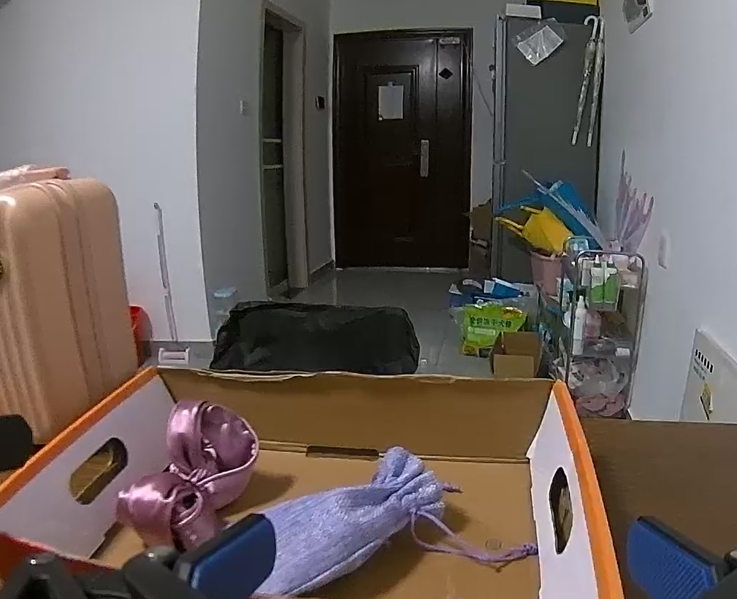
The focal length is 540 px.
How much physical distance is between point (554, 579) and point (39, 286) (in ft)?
1.43

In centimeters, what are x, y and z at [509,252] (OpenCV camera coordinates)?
(74.5, -26.3, 285.0)

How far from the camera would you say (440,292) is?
160.33 inches

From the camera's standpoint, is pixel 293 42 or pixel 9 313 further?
pixel 293 42

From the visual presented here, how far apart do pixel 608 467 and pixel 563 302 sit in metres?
1.81

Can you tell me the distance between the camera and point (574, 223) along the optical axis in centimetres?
227.2

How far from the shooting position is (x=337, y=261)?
5.03 m

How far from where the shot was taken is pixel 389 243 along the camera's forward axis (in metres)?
4.89

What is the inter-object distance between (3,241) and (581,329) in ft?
5.98

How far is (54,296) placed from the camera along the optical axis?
41.6 cm

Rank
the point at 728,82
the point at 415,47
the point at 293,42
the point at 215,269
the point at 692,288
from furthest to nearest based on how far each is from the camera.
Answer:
1. the point at 415,47
2. the point at 293,42
3. the point at 215,269
4. the point at 692,288
5. the point at 728,82

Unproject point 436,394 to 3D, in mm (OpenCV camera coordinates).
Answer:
(49, 69, 391)

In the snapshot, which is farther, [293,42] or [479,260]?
[479,260]

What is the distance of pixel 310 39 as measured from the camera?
4.06 m

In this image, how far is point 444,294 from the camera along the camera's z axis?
399.7 centimetres

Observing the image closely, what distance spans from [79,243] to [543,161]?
265.8 centimetres

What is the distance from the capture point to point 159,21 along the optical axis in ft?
8.10

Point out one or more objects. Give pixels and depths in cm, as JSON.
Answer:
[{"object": "open cardboard box", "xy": [570, 441], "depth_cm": 29.8}, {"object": "pink ribbed suitcase", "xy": [1, 303], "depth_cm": 39.5}, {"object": "lilac knitted drawstring pouch", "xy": [341, 531], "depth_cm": 26.5}, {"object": "shiny pink satin pouch", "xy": [195, 471], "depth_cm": 34.2}]
